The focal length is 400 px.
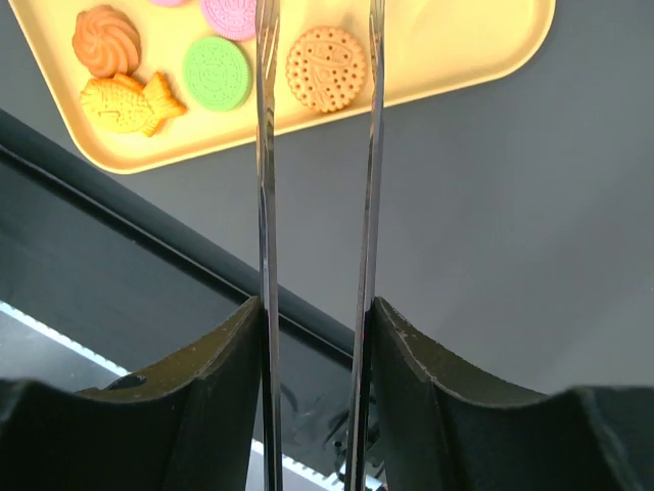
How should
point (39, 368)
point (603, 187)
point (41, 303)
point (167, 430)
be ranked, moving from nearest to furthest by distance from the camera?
point (167, 430) → point (603, 187) → point (41, 303) → point (39, 368)

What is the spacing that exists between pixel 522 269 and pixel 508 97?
0.12 metres

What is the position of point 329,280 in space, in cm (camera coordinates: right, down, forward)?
(0.2, 2.4, 30.5)

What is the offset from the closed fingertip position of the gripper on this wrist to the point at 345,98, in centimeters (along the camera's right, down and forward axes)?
(1.5, -11.1, 9.2)

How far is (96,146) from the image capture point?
0.901ft

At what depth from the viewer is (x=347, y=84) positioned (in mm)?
238

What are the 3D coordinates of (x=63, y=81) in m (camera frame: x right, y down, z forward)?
(-0.174, -0.111, 0.261)

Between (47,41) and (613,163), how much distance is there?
370mm

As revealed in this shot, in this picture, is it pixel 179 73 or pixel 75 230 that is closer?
pixel 179 73

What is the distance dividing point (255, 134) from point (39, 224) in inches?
7.48

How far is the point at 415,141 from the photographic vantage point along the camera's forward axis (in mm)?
260

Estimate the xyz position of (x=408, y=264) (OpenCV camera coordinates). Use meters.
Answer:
(0.060, 0.011, 0.294)

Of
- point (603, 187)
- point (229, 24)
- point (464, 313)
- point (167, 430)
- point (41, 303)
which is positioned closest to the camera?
point (167, 430)

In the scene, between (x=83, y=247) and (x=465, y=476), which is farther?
(x=83, y=247)

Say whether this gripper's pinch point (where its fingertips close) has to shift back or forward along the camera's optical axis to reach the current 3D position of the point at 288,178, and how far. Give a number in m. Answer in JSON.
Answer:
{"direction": "forward", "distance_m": 0.129}

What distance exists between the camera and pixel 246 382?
0.340 feet

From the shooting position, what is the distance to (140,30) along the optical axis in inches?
9.77

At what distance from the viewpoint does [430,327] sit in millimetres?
312

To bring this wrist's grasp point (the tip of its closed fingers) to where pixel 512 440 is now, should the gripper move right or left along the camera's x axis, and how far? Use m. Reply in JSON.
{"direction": "right", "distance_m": 0.025}

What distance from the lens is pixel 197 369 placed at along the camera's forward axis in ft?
0.26

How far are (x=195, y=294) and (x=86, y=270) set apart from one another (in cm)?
8.9

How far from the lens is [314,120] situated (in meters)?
0.25

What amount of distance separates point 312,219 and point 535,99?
6.37 inches

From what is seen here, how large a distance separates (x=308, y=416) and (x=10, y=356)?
27.7 centimetres

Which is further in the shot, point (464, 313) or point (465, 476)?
point (464, 313)

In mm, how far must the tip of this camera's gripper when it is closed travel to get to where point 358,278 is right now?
155

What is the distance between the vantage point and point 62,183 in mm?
306
